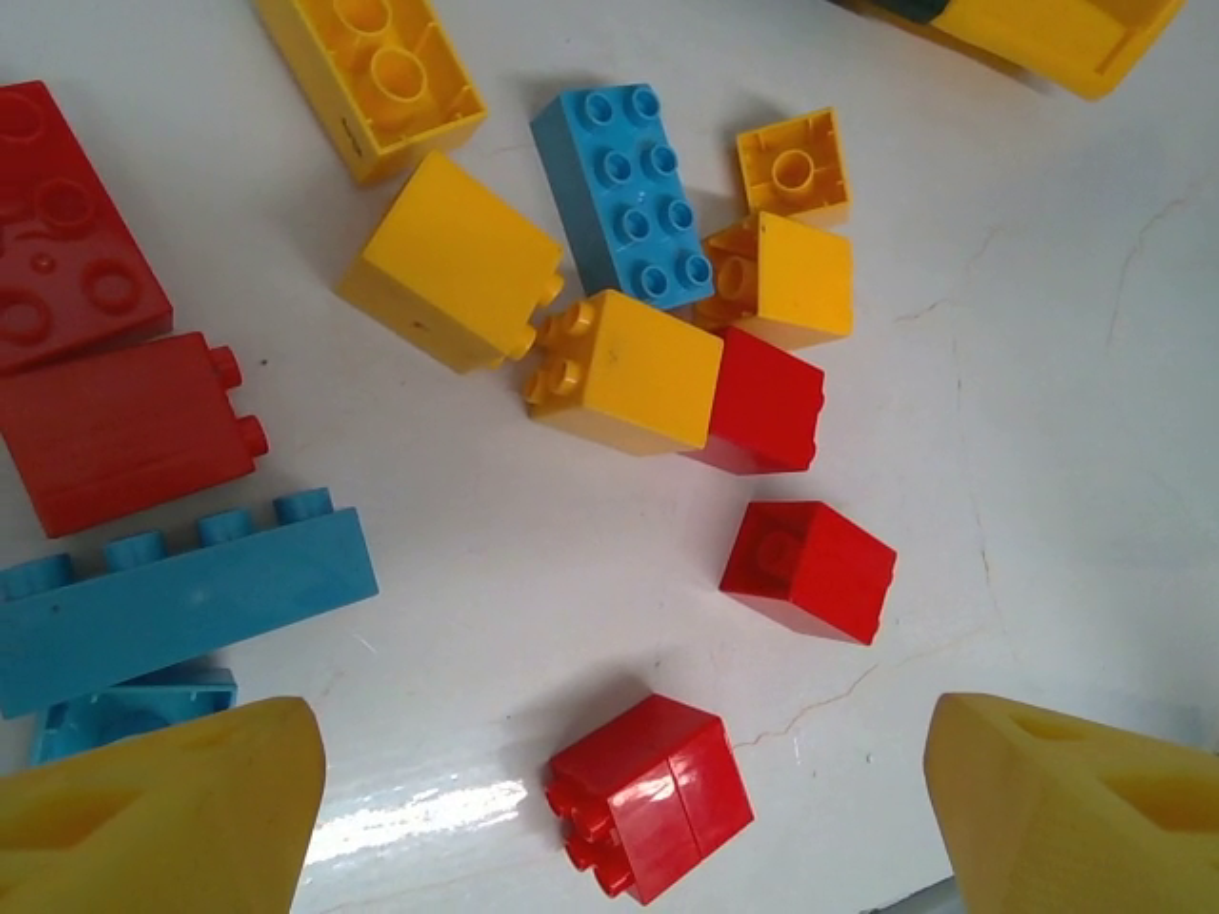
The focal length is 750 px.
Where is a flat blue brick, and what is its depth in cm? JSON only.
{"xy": [619, 191], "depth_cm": 20.6}
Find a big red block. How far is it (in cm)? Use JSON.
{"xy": [126, 429], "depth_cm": 14.6}
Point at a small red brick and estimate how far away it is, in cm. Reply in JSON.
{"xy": [644, 798], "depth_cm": 18.4}
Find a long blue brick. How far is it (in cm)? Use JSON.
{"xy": [181, 602], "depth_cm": 13.6}
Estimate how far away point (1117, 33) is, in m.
0.313
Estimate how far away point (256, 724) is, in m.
0.082
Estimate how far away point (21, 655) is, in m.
0.124
